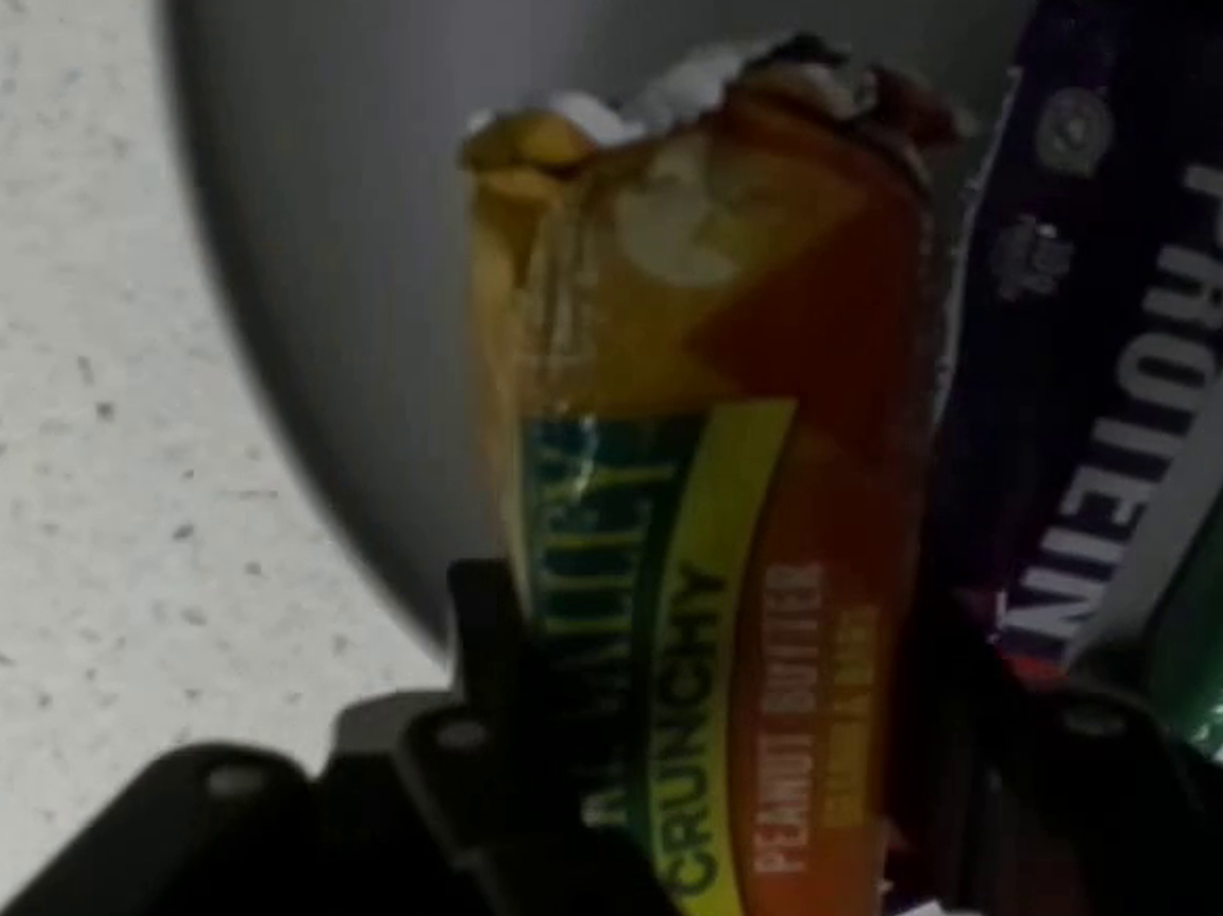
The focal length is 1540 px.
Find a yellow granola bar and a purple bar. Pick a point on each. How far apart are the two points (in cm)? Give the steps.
Yellow granola bar: pixel (733, 531), depth: about 13.8 cm
Purple bar: pixel (1133, 279), depth: about 17.1 cm
Gap across the image: about 5.8 cm
Depth gap = 17.1 - 13.8 = 3.3 cm
Total distance = sqrt(gap across the image^2 + depth gap^2) = sqrt(5.8^2 + 3.3^2) = 6.7 cm
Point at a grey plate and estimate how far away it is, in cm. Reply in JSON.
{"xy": [354, 213], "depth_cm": 18.4}
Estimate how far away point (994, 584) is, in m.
0.179
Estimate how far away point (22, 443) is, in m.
0.200
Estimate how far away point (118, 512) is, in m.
0.205
